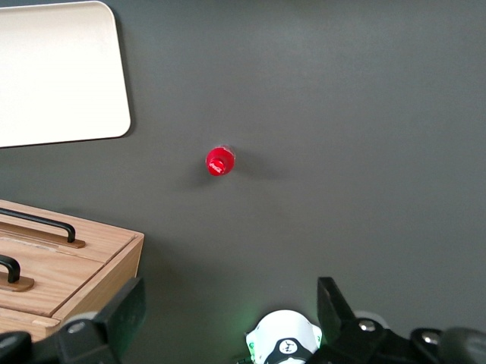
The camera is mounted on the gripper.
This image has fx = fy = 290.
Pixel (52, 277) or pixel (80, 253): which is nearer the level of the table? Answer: Pixel (80, 253).
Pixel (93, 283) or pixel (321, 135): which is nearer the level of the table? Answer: Pixel (321, 135).
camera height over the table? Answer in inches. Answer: 25.4 inches.
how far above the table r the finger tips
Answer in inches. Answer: 19.8 inches.
